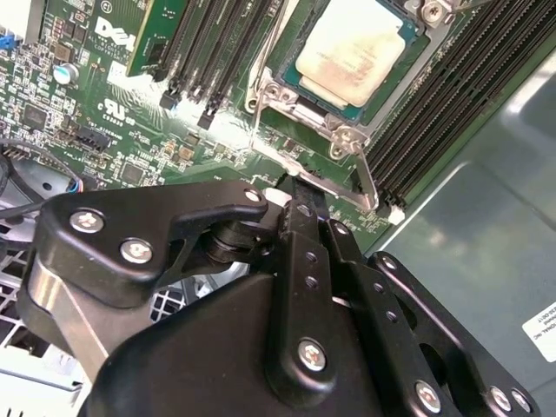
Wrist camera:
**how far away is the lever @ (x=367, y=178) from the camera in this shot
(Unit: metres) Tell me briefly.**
The distance between the lens and the lever @ (x=367, y=178) is 0.195 m.

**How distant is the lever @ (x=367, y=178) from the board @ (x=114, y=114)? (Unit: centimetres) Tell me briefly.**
The distance separating the board @ (x=114, y=114) and the lever @ (x=367, y=178) is roughly 14.5 cm.

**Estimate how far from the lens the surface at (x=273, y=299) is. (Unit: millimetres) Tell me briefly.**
The surface at (x=273, y=299) has a depth from the camera of 79 mm.

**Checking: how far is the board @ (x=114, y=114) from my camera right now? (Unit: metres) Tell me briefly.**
The distance from the camera to the board @ (x=114, y=114) is 0.189 m.

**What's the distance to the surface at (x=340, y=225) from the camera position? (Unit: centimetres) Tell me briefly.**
The depth of the surface at (x=340, y=225) is 13.5 cm.

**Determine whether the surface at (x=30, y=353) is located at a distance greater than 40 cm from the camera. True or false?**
false

